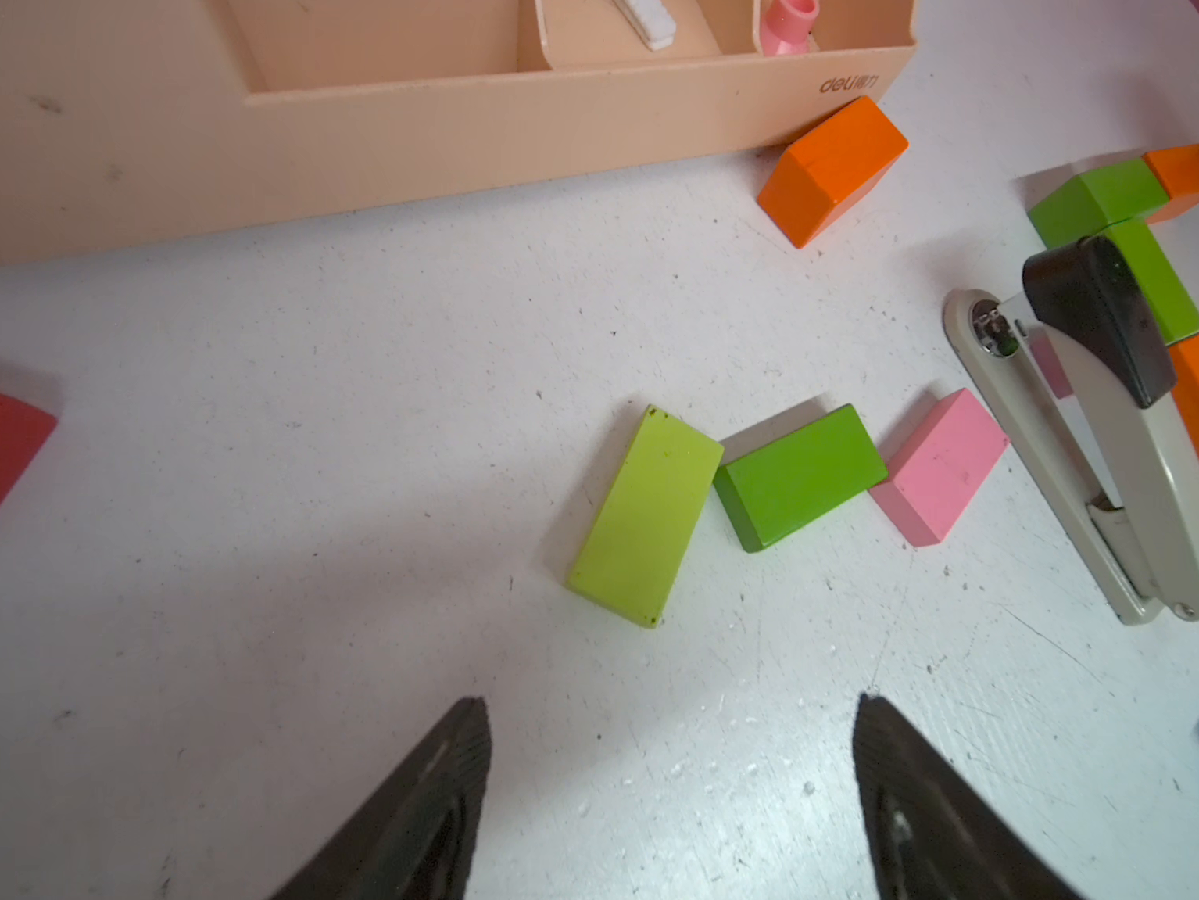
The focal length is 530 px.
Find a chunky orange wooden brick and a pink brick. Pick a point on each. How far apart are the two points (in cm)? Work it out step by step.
Chunky orange wooden brick: pixel (834, 163), depth ≈ 20.9 cm
Pink brick: pixel (943, 460), depth ≈ 19.9 cm
Offset in the image plane ≈ 11.7 cm
Depth offset = 20.9 - 19.9 = 1.0 cm
Distance = √(offset in the image plane² + depth offset²) = √(11.7² + 1.0²) = 11.7 cm
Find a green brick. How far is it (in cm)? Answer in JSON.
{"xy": [818, 467], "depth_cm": 18.3}
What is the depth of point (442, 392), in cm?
16.6
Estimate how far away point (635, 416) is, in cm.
18.4
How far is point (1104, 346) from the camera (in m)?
0.194
